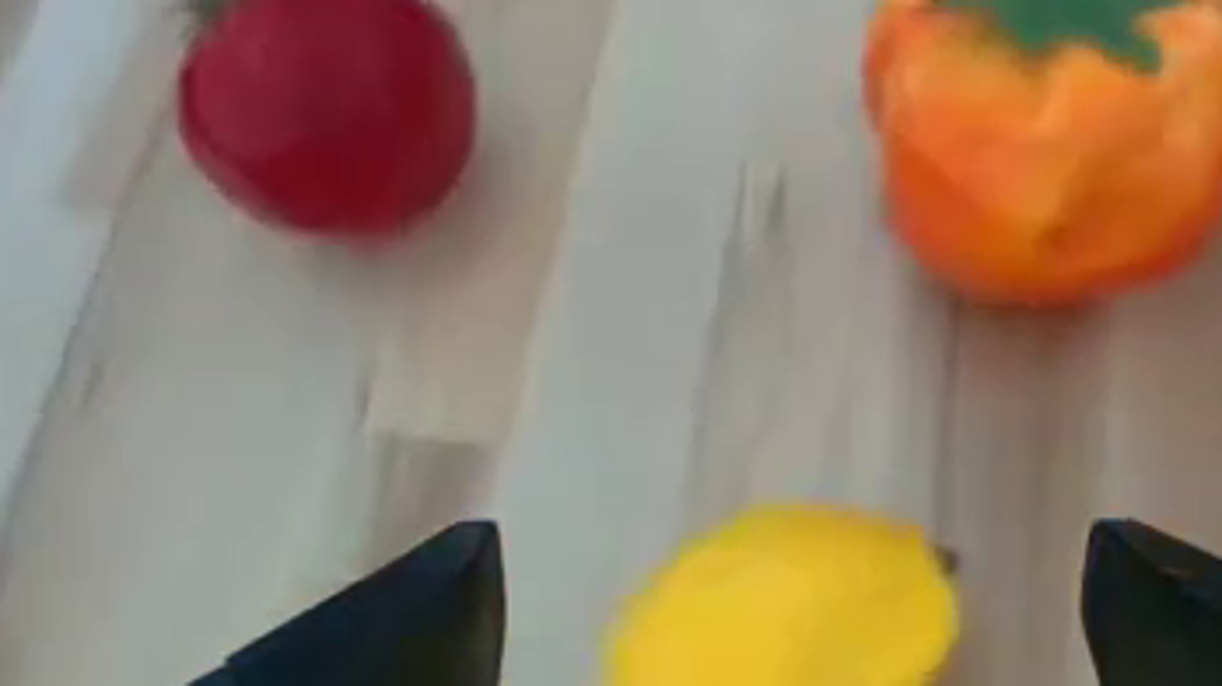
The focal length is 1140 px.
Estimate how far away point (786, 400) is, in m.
0.25
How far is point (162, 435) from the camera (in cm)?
28.5
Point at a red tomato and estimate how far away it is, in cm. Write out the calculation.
Pixel: (323, 71)
Opposite edges: (180, 98), (474, 98)
Apparent size = 474 - 180 = 294 px
True size ~ 6.4 cm
Depth = focal length * true size / apparent size = 1140 * 6.4 / 294 = 24.8 cm
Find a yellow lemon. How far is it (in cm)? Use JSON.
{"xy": [775, 652], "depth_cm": 19.0}
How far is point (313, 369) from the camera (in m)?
0.28
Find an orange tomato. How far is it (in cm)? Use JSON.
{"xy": [1066, 78], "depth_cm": 20.1}
